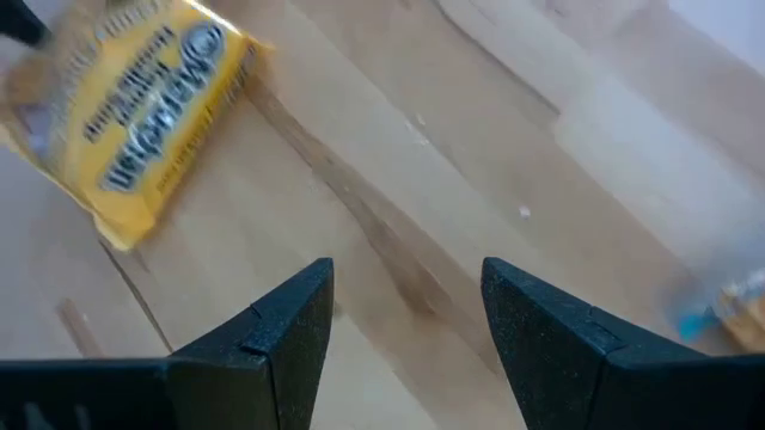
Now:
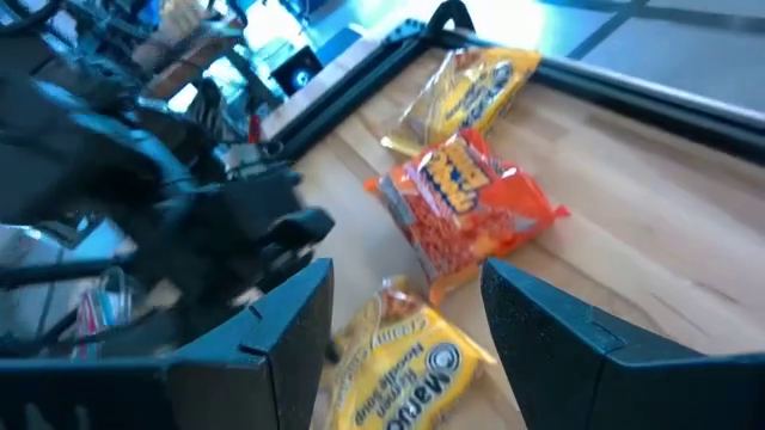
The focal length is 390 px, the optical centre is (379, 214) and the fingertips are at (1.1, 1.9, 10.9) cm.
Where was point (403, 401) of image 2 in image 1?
[154, 101]
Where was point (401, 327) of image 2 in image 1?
[135, 9]
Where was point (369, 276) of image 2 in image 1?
out of view
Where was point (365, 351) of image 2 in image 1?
[90, 49]
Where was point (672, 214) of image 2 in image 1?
out of view
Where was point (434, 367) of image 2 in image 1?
[191, 54]
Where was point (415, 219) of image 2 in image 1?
out of view
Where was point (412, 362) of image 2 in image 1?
[161, 52]
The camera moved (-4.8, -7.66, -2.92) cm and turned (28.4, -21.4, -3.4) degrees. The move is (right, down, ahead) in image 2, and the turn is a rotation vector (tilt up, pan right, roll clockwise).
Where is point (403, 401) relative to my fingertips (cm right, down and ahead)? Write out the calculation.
Match in image 1: (154, 101)
Lens distortion: small
With the camera's turn undone = (154, 101) rotated by (-28.4, 21.4, 3.4) degrees = (325, 295)
Disparity in y = 295 - 401 = -106 px
Pixels from centre = 295 - 214 = 81 px
Depth = (focal length * move down - pixels from centre * move ahead) / disparity = (390 * (-7.66) - 81 * (-2.92)) / (-106) = (-2987.4 - (-236.52)) / (-106) = -2750.88 / (-106) = 26.0 cm
Right of the camera = (x - centre x) * depth / focal length = (403 - 379) * 26.0 / 390 = 1.6 cm
Down from the camera = (y - centre y) * depth / focal length = (401 - 214) * 26.0 / 390 = 12.5 cm
From the fingertips = (right, down, depth) - fingertips = (1.6, 12.5, 26.0) - (1.1, 1.9, 10.9) = (0.5, 10.6, 15.1) cm
Would the fingertips close on that exact spot? no
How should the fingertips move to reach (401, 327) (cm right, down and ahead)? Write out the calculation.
Match in image 1: (135, 9)
Lens distortion: small
With the camera's turn undone = (135, 9) rotated by (-28.4, 21.4, 3.4) degrees = (327, 224)
Disparity in y = 224 - 327 = -103 px
Pixels from centre = 224 - 214 = 10 px
Depth = (focal length * move down - pixels from centre * move ahead) / disparity = (390 * (-7.66) - 10 * (-2.92)) / (-103) = (-2987.4 - (-29.2)) / (-103) = -2958.2 / (-103) = 28.7 cm
Right of the camera = (x - centre x) * depth / focal length = (401 - 379) * 28.7 / 390 = 1.6 cm
Down from the camera = (y - centre y) * depth / focal length = (327 - 214) * 28.7 / 390 = 8.3 cm
From the fingertips = (right, down, depth) - fingertips = (1.6, 8.3, 28.7) - (1.1, 1.9, 10.9) = (0.5, 6.4, 17.8) cm
Would the fingertips close on that exact spot? no
